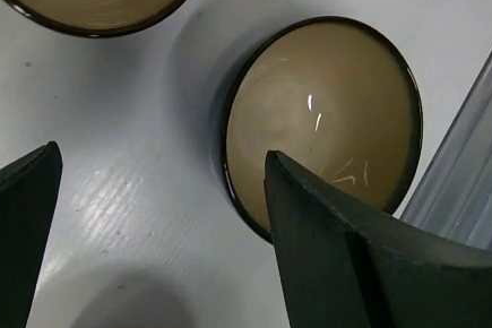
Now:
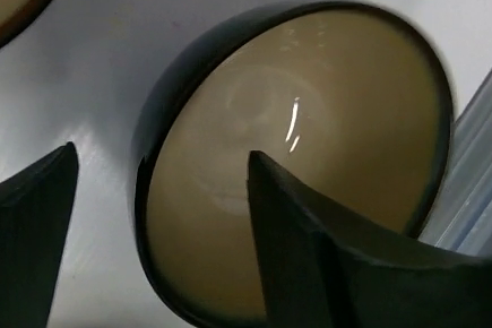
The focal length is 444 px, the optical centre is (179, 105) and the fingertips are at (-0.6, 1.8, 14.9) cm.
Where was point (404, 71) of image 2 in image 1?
[384, 70]
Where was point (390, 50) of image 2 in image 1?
[373, 54]
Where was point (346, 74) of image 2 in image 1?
[348, 76]
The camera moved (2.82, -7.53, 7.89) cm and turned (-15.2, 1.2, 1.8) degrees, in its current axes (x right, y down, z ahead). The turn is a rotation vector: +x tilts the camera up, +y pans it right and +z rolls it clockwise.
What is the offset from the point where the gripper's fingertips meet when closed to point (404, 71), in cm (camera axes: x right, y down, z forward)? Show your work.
Same point in image 1: (384, 70)
Lens distortion: small
With the camera's turn undone = (384, 70) rotated by (15.2, -1.2, -1.8) degrees = (382, -60)
Parallax in y = -60 - 71 = -131 px
Pixels from centre = -60 - 105 = -165 px
Depth = (focal length * move down - pixels from centre * move ahead) / parallax = (444 * (-7.53) - (-165) * 7.89) / (-131) = (-3343.32 - (-1301.85)) / (-131) = -2041.47 / (-131) = 15.6 cm
Right of the camera = (x - centre x) * depth / focal length = (404 - 179) * 15.6 / 444 = 7.9 cm
Down from the camera = (y - centre y) * depth / focal length = (71 - 105) * 15.6 / 444 = -1.2 cm
From the fingertips = (right, down, depth) - fingertips = (7.9, -1.2, 15.6) - (-0.6, 1.8, 14.9) = (8.5, -3.0, 0.7) cm
Between the fingers? no
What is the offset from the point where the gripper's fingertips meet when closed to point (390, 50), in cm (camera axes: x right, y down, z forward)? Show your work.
Same point in image 1: (373, 54)
Lens distortion: small
With the camera's turn undone = (373, 54) rotated by (15.2, -1.2, -1.8) degrees = (372, -78)
Parallax in y = -78 - 50 = -128 px
Pixels from centre = -78 - 105 = -183 px
Depth = (focal length * move down - pixels from centre * move ahead) / parallax = (444 * (-7.53) - (-183) * 7.89) / (-128) = (-3343.32 - (-1443.87)) / (-128) = -1899.45 / (-128) = 14.8 cm
Right of the camera = (x - centre x) * depth / focal length = (390 - 179) * 14.8 / 444 = 7.0 cm
Down from the camera = (y - centre y) * depth / focal length = (50 - 105) * 14.8 / 444 = -1.8 cm
From the fingertips = (right, down, depth) - fingertips = (7.0, -1.8, 14.8) - (-0.6, 1.8, 14.9) = (7.6, -3.6, -0.1) cm
Between the fingers? no
